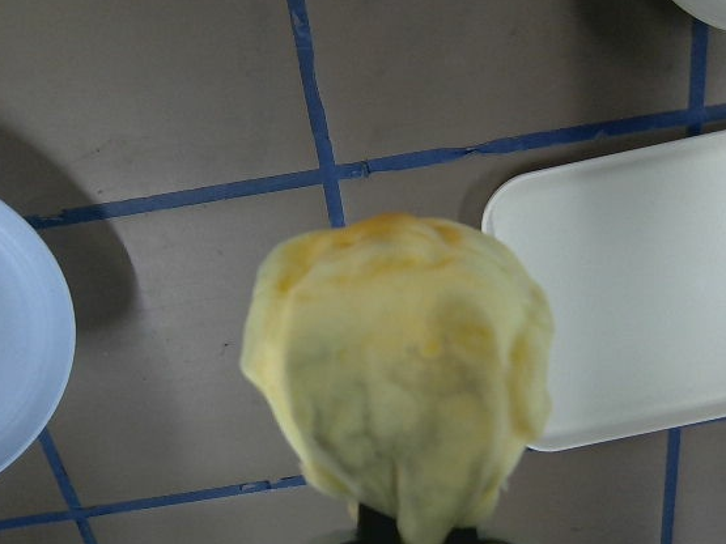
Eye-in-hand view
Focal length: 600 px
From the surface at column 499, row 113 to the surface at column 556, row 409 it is 9.1 inches.
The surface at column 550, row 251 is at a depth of 16.3 inches.
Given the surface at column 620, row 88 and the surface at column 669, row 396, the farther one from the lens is the surface at column 669, row 396.
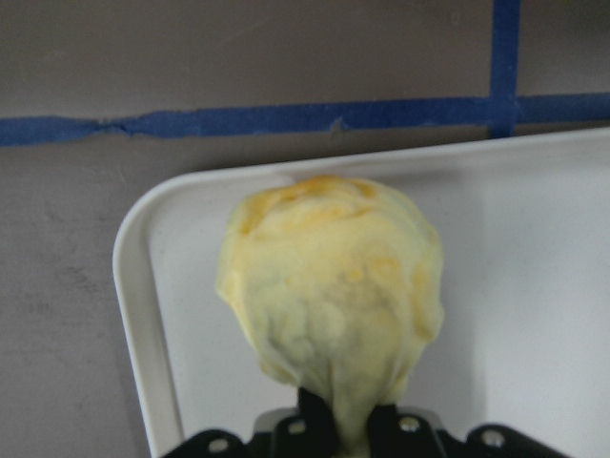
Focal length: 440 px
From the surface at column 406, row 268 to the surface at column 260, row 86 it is 3.3 inches.
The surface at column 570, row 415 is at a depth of 7.5 inches.
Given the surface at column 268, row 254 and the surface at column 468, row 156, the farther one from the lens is the surface at column 468, row 156.
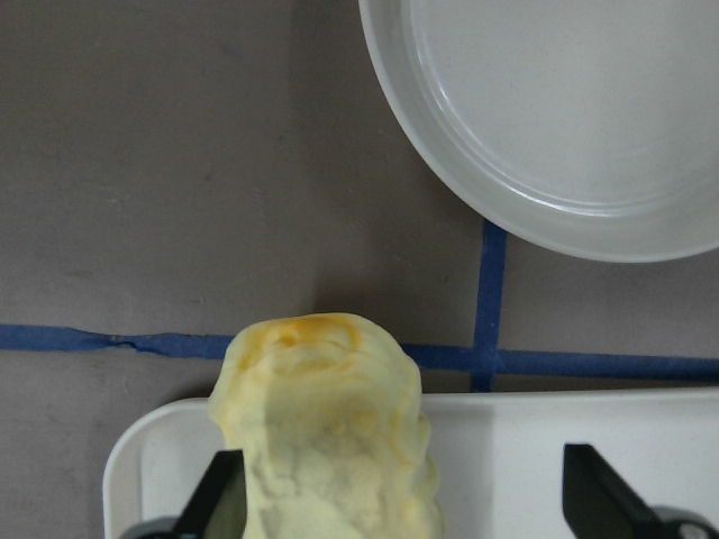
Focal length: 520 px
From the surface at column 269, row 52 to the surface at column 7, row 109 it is 3.9 inches.
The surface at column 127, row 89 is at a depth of 7.7 inches.
